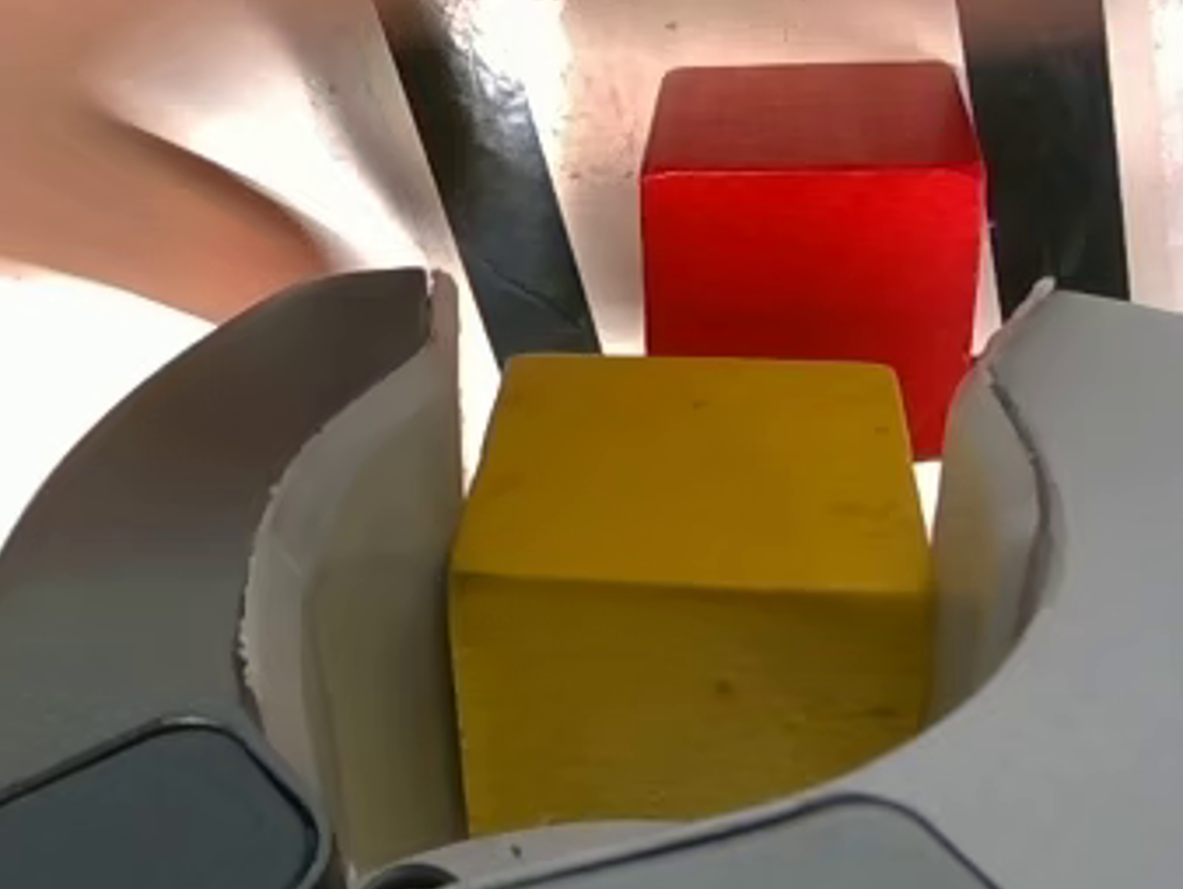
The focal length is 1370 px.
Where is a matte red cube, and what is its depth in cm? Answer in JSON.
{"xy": [806, 187], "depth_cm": 14.7}
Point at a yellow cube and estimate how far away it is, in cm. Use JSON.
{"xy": [666, 589], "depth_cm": 10.5}
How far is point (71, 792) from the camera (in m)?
0.072
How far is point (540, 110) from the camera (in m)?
0.204
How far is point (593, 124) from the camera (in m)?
0.203
